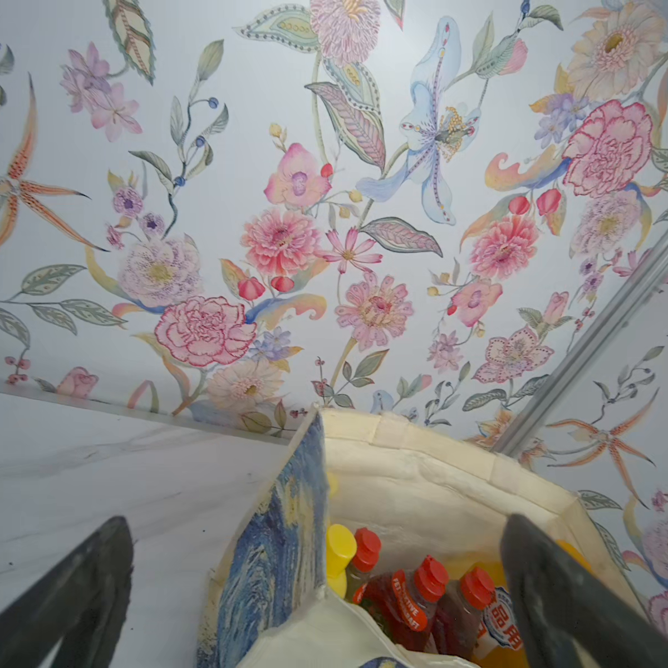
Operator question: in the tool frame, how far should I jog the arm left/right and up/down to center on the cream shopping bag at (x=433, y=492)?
Right: 12.9 cm and down: 26.0 cm

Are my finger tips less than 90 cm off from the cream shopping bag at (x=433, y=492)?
Yes

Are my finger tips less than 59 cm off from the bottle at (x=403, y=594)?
Yes

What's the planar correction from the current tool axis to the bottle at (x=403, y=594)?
Right: 8.4 cm and down: 30.3 cm

